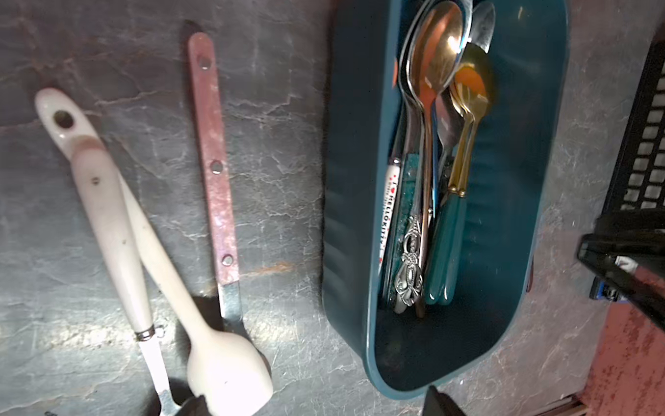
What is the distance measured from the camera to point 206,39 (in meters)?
0.155

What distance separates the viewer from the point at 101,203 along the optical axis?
13.4cm

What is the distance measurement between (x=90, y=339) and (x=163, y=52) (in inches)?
5.18

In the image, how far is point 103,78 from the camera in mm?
140

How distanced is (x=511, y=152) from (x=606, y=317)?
575mm

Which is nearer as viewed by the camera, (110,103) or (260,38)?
(110,103)

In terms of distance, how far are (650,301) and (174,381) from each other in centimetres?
25.1

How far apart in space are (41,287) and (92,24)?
107 mm

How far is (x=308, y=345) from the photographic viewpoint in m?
0.230

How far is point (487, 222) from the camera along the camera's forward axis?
0.276 meters

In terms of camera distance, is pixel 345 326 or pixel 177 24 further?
pixel 345 326

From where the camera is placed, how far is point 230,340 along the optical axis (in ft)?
0.558

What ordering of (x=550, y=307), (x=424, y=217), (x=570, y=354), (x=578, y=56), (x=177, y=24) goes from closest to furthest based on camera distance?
1. (x=177, y=24)
2. (x=424, y=217)
3. (x=578, y=56)
4. (x=550, y=307)
5. (x=570, y=354)

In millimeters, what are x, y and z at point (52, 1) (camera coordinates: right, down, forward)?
(-109, -75, 128)

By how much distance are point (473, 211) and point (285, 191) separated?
0.169 m

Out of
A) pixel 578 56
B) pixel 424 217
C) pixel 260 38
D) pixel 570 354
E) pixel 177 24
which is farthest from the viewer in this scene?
pixel 570 354

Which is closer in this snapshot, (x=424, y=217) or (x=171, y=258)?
(x=171, y=258)

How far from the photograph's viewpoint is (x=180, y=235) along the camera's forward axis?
0.553 feet

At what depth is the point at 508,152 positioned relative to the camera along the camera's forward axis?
10.27 inches

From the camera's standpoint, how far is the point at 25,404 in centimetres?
14.0

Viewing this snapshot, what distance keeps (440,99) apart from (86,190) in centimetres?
22.1

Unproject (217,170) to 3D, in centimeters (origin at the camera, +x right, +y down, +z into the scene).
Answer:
(-5.8, -1.7, 16.4)

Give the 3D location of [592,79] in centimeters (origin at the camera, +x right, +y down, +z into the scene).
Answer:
(30.7, -14.1, 41.2)
